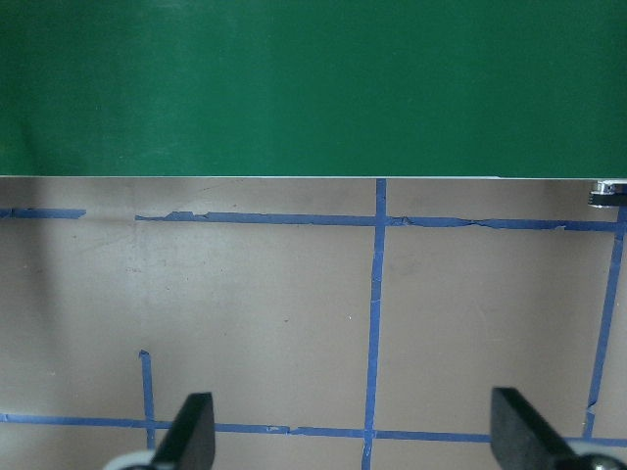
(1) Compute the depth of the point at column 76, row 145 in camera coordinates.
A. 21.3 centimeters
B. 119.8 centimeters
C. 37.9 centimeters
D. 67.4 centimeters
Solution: C.
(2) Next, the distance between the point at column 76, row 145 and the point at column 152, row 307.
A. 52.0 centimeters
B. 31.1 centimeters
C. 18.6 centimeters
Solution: C.
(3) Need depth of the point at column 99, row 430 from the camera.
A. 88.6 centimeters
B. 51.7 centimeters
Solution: B.
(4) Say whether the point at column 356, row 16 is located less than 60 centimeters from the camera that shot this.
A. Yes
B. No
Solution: A.
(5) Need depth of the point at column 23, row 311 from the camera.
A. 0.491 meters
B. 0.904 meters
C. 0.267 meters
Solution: A.
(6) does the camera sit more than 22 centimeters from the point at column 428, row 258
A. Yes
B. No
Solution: A.
